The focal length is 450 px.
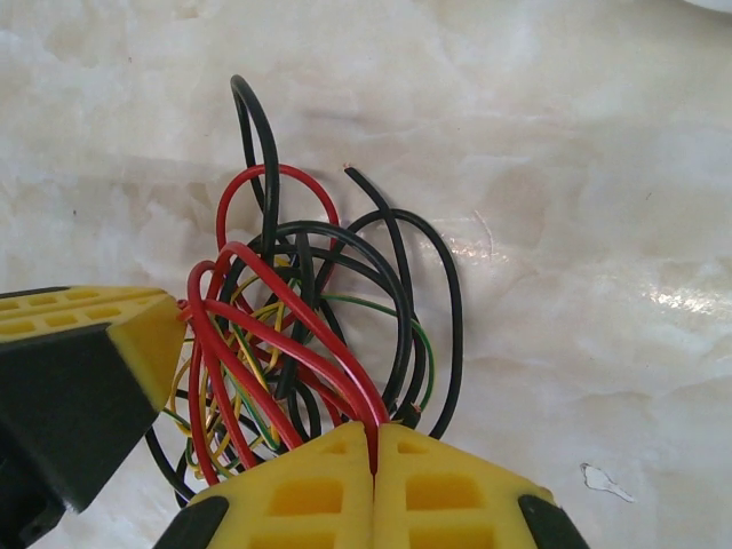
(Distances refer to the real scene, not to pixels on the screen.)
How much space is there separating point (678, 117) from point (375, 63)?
92 millimetres

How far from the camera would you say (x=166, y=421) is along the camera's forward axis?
19.8 centimetres

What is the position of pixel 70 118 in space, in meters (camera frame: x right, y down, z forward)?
(-0.135, -0.073, 0.202)

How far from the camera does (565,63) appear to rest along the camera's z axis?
0.432 ft

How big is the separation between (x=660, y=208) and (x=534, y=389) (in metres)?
0.065

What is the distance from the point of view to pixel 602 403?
0.446 feet

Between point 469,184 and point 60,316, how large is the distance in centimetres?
13.1

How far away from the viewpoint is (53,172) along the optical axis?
0.686ft

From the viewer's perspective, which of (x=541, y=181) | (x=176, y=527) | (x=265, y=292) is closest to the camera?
(x=176, y=527)

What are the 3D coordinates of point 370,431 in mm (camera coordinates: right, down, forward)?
(1, 29, 87)

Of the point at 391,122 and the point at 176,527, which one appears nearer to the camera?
the point at 176,527

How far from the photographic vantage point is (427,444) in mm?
80

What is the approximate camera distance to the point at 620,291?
0.132 metres

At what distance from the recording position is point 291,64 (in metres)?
0.162

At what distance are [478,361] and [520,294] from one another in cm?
2.6

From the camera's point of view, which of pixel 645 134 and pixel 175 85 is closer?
pixel 645 134

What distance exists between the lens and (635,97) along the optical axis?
4.97 inches

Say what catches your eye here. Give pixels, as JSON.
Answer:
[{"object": "red cable", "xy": [356, 394]}]
